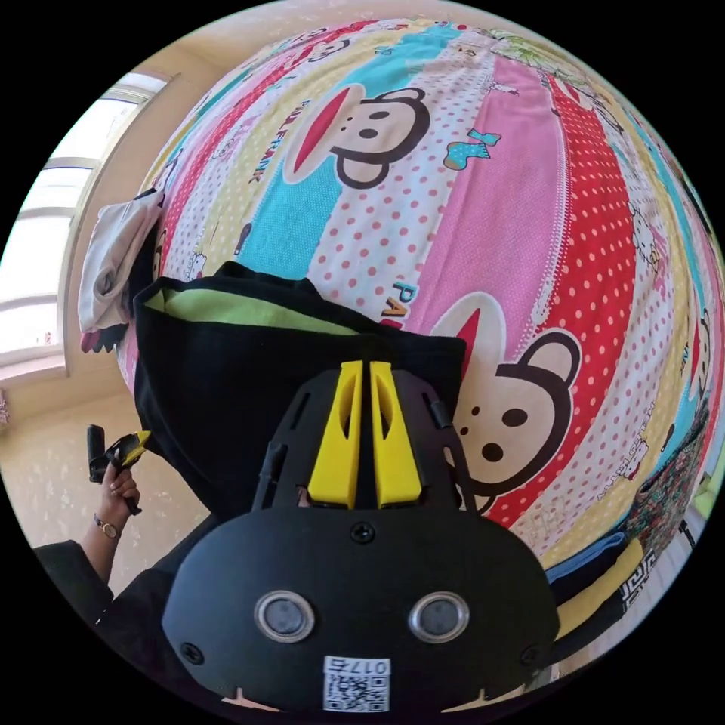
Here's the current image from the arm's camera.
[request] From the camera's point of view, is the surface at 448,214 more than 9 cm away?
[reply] yes
